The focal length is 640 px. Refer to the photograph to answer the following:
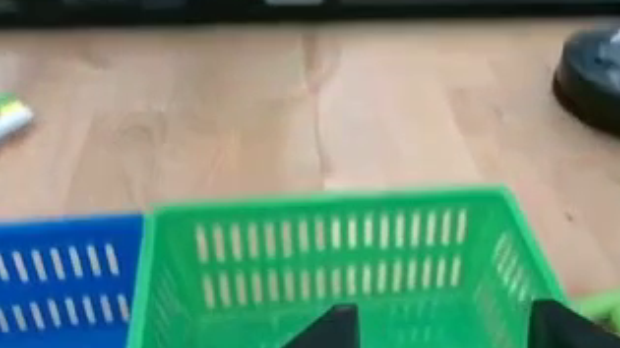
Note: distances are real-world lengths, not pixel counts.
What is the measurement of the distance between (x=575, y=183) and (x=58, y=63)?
36.8cm

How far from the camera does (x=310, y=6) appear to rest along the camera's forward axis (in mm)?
531

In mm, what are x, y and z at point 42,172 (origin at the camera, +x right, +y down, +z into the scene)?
(-151, 0, 381)

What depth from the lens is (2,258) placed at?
26.1 cm

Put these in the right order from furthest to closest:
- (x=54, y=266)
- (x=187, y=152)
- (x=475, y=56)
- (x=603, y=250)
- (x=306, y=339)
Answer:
1. (x=475, y=56)
2. (x=187, y=152)
3. (x=603, y=250)
4. (x=54, y=266)
5. (x=306, y=339)

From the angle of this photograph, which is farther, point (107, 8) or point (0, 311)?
point (107, 8)

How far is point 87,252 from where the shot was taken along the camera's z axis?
0.264 metres

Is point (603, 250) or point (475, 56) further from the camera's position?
point (475, 56)

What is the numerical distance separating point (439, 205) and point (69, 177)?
0.218 m

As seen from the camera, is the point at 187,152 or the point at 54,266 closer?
the point at 54,266

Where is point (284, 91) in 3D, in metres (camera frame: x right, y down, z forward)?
(-0.016, -0.057, 0.451)

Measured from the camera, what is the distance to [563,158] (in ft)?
1.251

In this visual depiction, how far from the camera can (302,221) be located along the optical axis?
0.878 ft

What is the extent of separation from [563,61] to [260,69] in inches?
8.50

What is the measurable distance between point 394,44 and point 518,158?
6.57 inches

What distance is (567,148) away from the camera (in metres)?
0.389

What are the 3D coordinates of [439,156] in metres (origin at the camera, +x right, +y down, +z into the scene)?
(0.081, -0.011, 0.386)

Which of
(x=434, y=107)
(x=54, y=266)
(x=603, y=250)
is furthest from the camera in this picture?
(x=434, y=107)

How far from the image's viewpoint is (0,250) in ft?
0.852

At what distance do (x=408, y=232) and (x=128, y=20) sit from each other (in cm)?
34.7

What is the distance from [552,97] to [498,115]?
0.050m

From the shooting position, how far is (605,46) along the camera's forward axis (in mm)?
442

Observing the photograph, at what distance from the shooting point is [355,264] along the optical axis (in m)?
0.279
